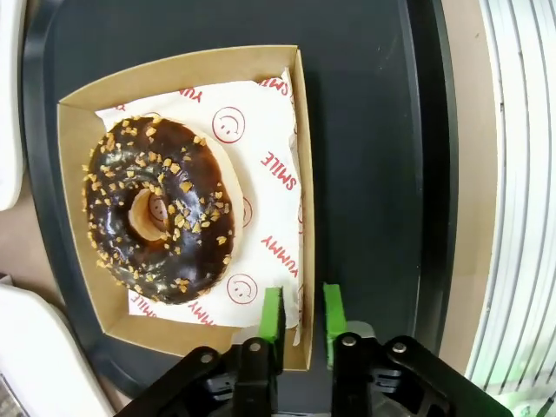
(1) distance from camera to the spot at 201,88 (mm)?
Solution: ~146 mm
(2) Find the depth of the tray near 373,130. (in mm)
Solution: ~141 mm
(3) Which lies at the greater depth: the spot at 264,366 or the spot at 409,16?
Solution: the spot at 409,16
